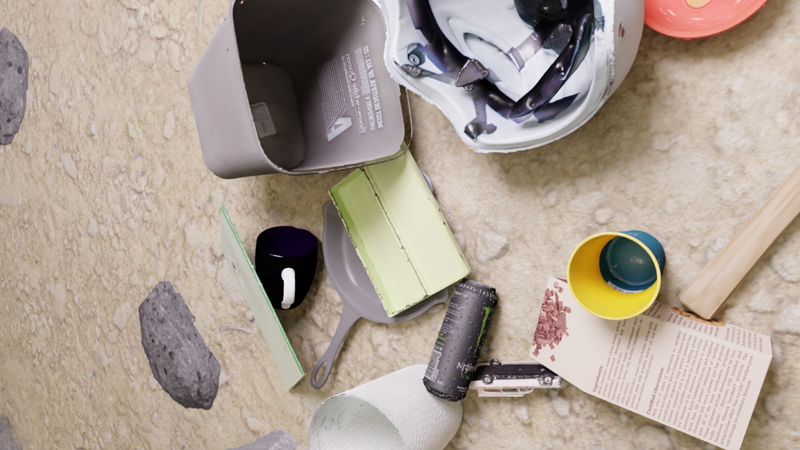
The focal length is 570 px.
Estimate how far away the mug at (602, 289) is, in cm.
54.7
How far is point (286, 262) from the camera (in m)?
0.749
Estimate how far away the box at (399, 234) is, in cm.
70.5
